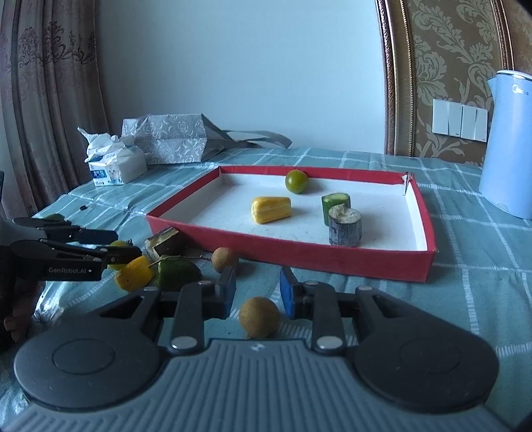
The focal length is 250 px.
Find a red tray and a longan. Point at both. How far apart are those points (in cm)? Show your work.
Red tray: at (293, 248), depth: about 21.2 cm
Longan: at (258, 317), depth: about 15.6 cm
Difference in the image plane: about 5.0 cm
Depth difference = 21.2 - 15.6 = 5.6 cm
Total distance = sqrt(difference in the image plane^2 + depth difference^2) = sqrt(5.0^2 + 5.6^2) = 7.5 cm
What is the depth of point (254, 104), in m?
0.754
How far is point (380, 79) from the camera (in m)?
0.546
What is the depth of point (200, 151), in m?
0.551
